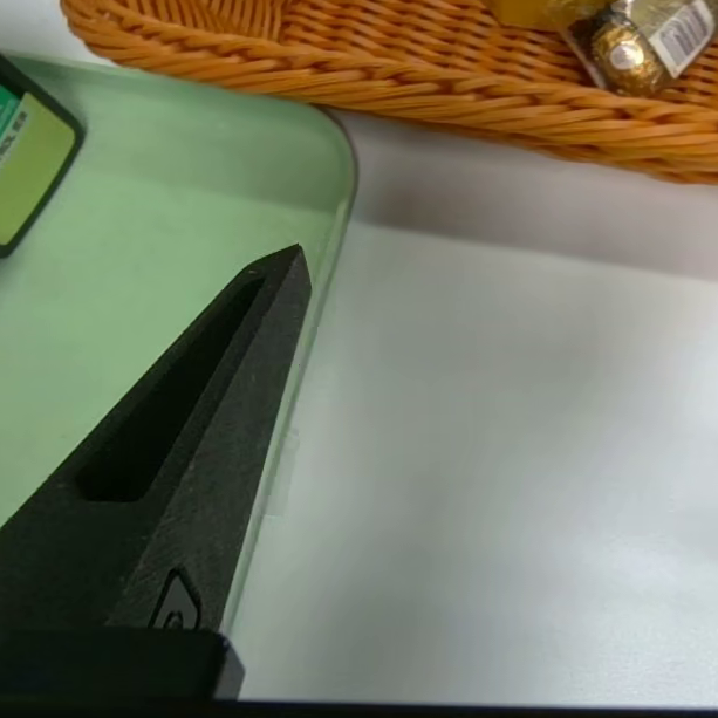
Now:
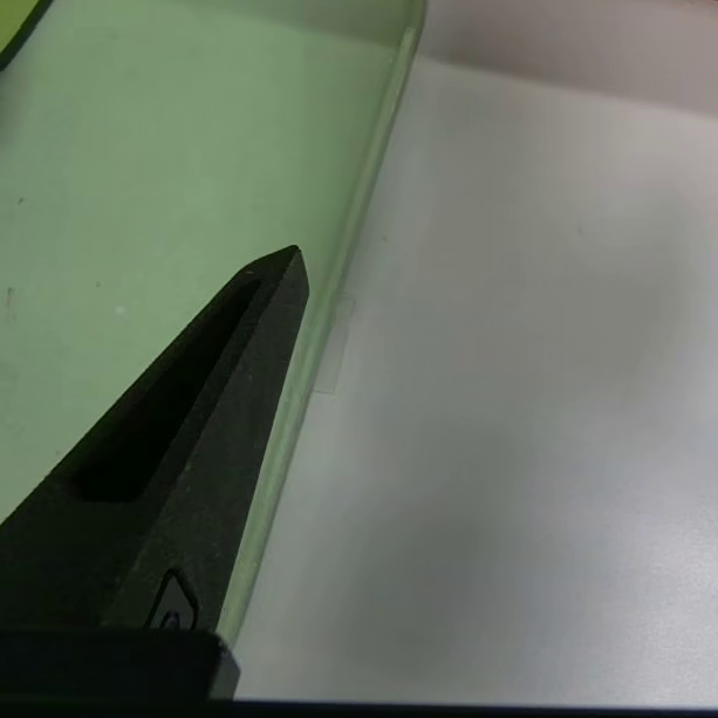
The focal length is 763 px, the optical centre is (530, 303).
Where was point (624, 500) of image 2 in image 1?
[539, 598]
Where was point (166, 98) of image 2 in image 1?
[135, 264]
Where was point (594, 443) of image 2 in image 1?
[511, 548]
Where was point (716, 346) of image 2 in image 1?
[612, 457]
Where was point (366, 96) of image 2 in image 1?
[308, 256]
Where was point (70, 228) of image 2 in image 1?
[49, 381]
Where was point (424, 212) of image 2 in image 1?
[360, 354]
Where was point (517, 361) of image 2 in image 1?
[443, 479]
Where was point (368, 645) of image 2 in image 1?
out of view
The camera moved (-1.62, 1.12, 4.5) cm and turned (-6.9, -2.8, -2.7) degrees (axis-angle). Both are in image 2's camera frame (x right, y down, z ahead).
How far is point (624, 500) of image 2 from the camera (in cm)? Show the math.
In image 1: (539, 598)
Lens distortion: small
With the camera's turn undone = (539, 598) rotated by (6.9, 2.8, 2.7) degrees = (564, 498)
Shift in x = 564 − 624 = -60 px
Pixels from centre = 564 − 530 = 34 px
Depth = (focal length × move right − pixels from centre × move ahead) / shift = (763 × (-1.62) − 34 × 4.5) / (-60) = (-1236.06 − 153) / (-60) = -1389.06 / (-60) = 23.2 cm
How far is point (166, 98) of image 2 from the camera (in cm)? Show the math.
In image 1: (135, 264)
Lens distortion: small
With the camera's turn undone = (135, 264) rotated by (6.9, 2.8, 2.7) degrees = (180, 155)
Shift in y = 155 − 98 = 57 px
Pixels from centre = 155 − 303 = -148 px
Depth = (focal length × move down − pixels from centre × move ahead) / shift = (763 × 1.12 − (-148) × 4.5) / 57 = (854.56 − (-666)) / 57 = 1520.56 / 57 = 26.7 cm
